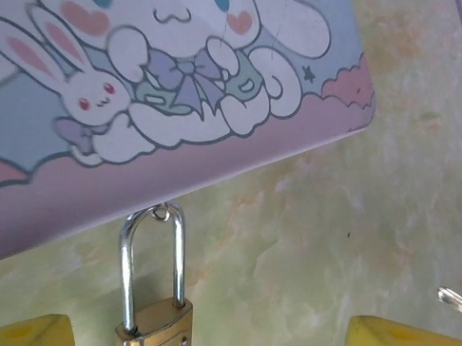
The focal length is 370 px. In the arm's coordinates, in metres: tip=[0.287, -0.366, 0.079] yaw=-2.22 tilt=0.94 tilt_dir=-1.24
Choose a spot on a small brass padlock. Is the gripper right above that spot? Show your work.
Small brass padlock: at (154, 336)
Going straight down, the gripper lands at: (134, 301)
Error right in the picture ≈ 0.008 m
Error up in the picture ≈ -0.013 m
Picture right, in the arm's axes = (cos(yaw), sin(yaw)) = (cos(-2.22), sin(-2.22)) = (-0.605, -0.797)
Picture up, in the arm's axes = (-sin(yaw), cos(yaw)) = (0.797, -0.605)
Move = error right * picture right + error up * picture up = 0.008 * (-0.605, -0.797) + (-0.013) * (0.797, -0.605) = (-0.015, 0.001) m
Goal = tip + move = (0.287, -0.366) + (-0.015, 0.001) = (0.272, -0.365) m
Length of the move = sqrt((-0.015)^2 + 0.001^2) = 0.015 m
Lined up (within 0.02 m)? 0.015 < 0.02, so yes
